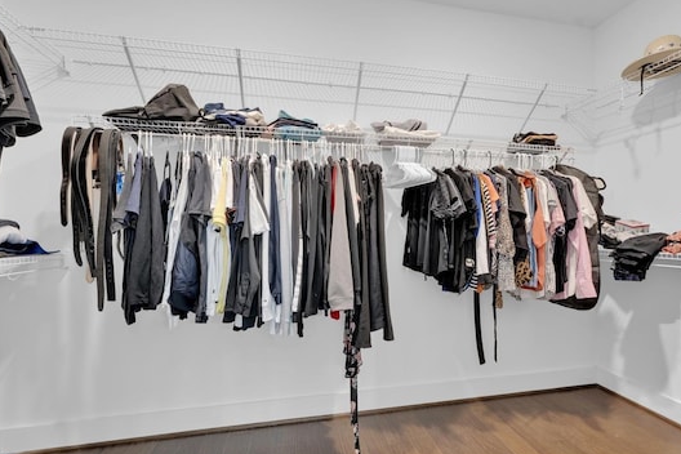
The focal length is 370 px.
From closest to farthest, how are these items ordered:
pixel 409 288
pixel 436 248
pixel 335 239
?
1. pixel 335 239
2. pixel 436 248
3. pixel 409 288

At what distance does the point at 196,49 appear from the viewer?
2293 millimetres

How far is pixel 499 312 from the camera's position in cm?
267

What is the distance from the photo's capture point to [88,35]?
2028 mm

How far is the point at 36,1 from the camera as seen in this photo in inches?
85.5

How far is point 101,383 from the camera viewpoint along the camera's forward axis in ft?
7.22

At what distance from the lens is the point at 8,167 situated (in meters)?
2.13

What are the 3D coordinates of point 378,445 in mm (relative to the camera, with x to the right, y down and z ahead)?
(218, 1218, 2067)

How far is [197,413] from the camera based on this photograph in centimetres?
227

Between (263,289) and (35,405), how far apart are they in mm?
1548

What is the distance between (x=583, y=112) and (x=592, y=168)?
44 cm

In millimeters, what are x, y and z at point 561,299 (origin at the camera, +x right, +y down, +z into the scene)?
(1355, 445, 2206)

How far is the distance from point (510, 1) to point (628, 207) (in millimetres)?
1704

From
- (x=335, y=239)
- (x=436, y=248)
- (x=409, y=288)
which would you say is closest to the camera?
(x=335, y=239)

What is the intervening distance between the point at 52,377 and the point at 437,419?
2.25 meters

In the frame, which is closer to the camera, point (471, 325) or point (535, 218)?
point (535, 218)

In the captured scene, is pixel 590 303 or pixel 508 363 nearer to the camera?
pixel 590 303

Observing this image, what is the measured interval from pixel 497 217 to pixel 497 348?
44.6 inches

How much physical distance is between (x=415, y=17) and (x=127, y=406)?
3102mm

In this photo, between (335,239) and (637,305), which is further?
(637,305)

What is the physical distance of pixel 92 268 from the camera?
175cm

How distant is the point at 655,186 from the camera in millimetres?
2392

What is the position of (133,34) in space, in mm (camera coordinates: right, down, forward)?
(-1217, -1141, 2281)
